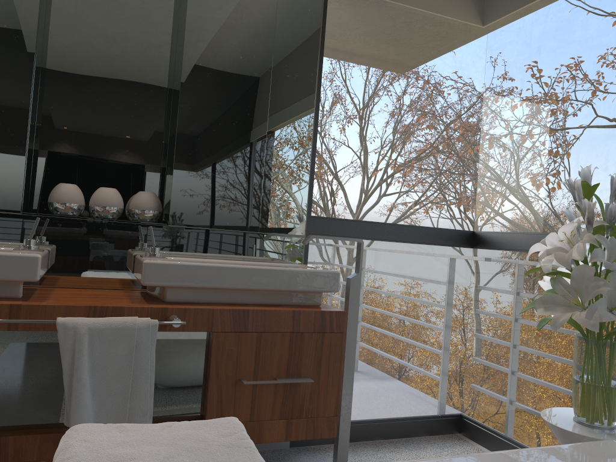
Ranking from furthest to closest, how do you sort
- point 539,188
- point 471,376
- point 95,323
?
1. point 471,376
2. point 539,188
3. point 95,323

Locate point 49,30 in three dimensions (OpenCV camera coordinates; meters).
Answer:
(-1.10, -0.83, 2.26)

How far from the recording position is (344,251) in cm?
501

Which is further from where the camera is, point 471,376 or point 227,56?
point 471,376

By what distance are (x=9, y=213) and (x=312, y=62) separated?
1.43m

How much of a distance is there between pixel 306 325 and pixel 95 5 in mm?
1658

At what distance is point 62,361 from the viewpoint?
5.20ft

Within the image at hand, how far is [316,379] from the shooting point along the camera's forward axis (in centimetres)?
199

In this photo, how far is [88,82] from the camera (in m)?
2.32

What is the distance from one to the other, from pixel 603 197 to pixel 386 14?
526 cm

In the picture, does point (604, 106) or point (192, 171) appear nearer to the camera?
point (192, 171)

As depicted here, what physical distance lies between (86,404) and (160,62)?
153 centimetres

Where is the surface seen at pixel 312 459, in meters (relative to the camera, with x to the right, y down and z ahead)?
(0.02, 1.03, 2.36)

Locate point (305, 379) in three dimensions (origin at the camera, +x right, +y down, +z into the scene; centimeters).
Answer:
(-1, 56, 193)

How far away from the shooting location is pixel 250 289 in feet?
6.44

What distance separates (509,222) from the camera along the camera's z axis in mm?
14789

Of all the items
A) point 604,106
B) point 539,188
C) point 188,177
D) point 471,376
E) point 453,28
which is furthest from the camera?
point 471,376

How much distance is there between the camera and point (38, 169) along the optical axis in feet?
7.37

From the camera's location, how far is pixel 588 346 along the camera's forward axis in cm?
158

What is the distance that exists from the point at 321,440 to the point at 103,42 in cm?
207

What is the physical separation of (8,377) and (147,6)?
5.44 ft

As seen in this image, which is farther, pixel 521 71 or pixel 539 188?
pixel 539 188

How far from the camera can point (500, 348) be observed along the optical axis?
163ft
